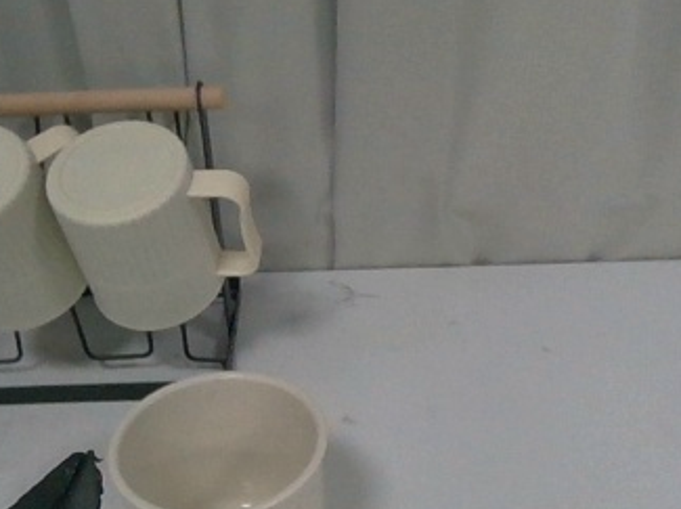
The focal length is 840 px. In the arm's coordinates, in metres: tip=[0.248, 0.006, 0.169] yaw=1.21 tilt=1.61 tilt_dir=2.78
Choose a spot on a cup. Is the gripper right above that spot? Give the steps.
Cup: at (214, 463)
Going straight down, the gripper lands: below the picture
Offset right in the picture ≈ -0.077 m
Offset up in the picture ≈ 0.253 m
Picture right, in the arm's axes = (cos(yaw), sin(yaw)) = (cos(1.21), sin(1.21)) = (0.353, 0.936)
Picture up, in the arm's axes = (-sin(yaw), cos(yaw)) = (-0.936, 0.353)
Move = offset right × picture right + offset up × picture up = -0.077 × (0.353, 0.936) + 0.253 × (-0.936, 0.353) = (-0.264, 0.017) m
New position = tip + move = (0.248, 0.006) + (-0.264, 0.017) = (-0.016, 0.023) m
Length of the move = √((-0.264)² + 0.017²) = 0.265 m
Lined up (within 0.02 m)? 0.265 ≥ 0.02, so no
